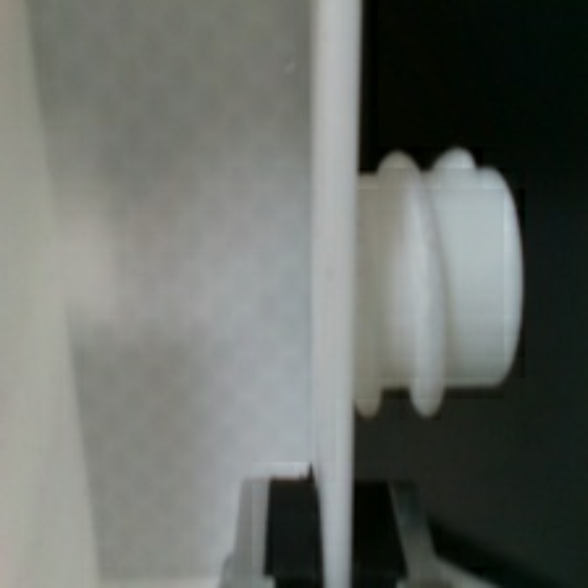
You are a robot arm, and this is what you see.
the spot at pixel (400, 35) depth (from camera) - 9.0 centimetres
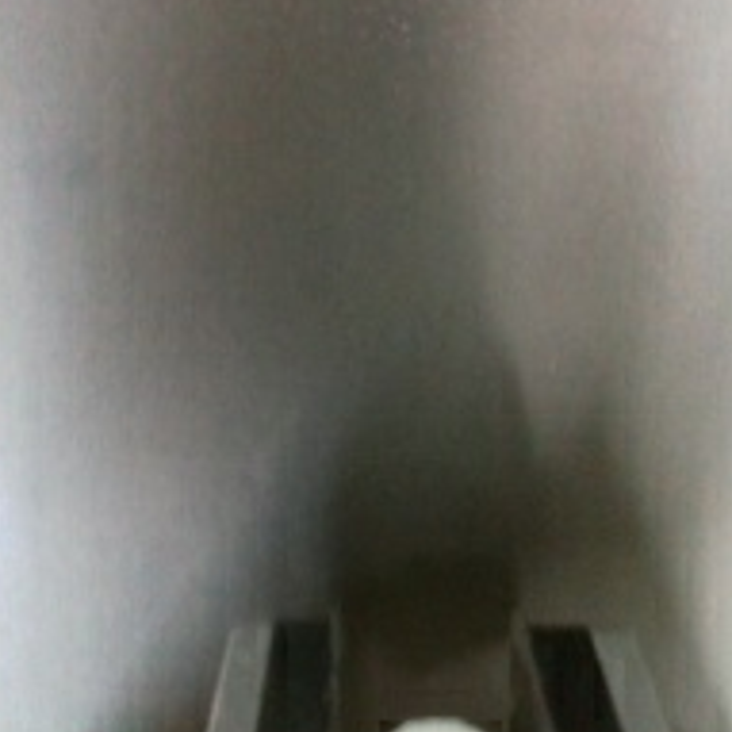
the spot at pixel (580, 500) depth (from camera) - 9.2 centimetres
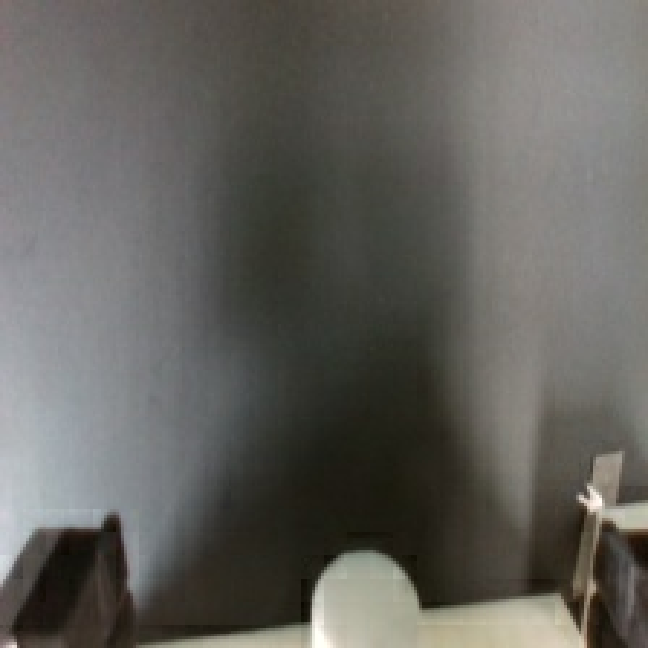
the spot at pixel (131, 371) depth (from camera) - 10.3 centimetres
